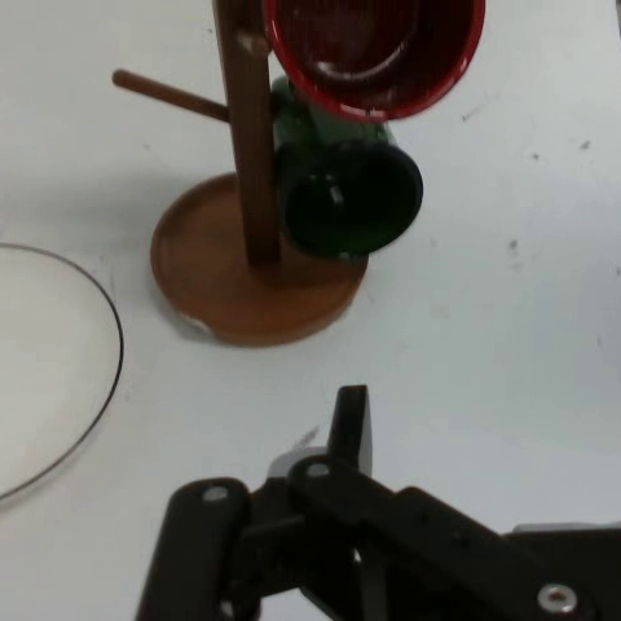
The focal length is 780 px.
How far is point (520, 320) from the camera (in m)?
0.552
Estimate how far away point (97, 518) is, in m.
0.441
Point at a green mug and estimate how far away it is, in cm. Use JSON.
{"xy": [349, 190], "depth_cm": 51.9}
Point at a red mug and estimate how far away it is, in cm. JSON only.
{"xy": [378, 61], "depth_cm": 42.6}
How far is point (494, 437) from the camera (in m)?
0.499
